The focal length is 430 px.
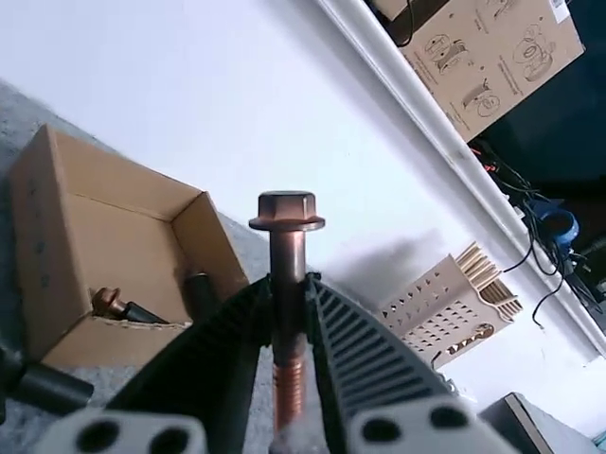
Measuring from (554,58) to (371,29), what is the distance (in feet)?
0.851

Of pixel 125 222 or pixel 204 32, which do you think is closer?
pixel 125 222

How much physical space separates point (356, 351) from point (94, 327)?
16.6cm

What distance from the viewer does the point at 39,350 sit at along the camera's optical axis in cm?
21.6

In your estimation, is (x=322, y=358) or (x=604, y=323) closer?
(x=322, y=358)

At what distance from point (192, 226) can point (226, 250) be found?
0.051 metres

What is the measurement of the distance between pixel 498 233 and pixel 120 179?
0.586m

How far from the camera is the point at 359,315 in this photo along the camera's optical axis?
0.364 ft

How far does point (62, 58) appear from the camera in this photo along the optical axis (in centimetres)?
37.0

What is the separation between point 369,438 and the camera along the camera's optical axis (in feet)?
0.235

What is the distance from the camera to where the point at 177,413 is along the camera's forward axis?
7.8 cm

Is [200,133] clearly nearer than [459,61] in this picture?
Yes

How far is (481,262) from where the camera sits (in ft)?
1.994

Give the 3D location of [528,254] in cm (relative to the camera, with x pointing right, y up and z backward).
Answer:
(37.1, -4.6, -70.7)

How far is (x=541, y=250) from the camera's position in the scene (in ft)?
2.353

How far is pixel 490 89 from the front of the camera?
54.4 cm

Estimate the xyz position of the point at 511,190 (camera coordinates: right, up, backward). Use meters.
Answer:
(0.338, 0.059, -0.696)

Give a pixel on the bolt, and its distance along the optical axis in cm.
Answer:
(287,274), 13.0 cm
